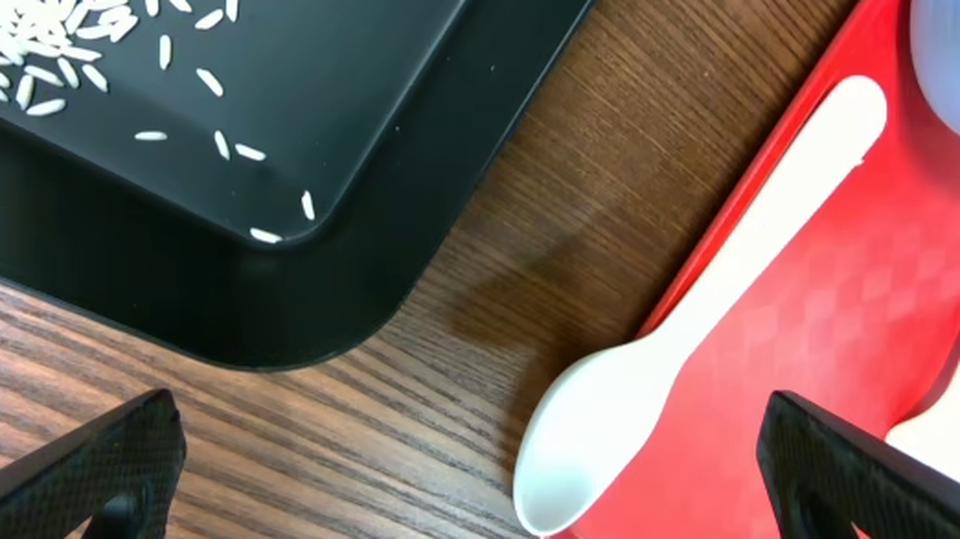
To center the black tray at pixel (2,205) on the tool axis, the gripper moves 7.9 cm left and 2.9 cm up.
I need to move sideways to line up with the white spoon at pixel (598,409), and the move is 3.6 cm right.
The left-right offset of the red tray at pixel (839,330) with respect to the end effector is 12.8 cm right.
The camera is separated from the white spoon at pixel (598,409) by 17.1 cm.
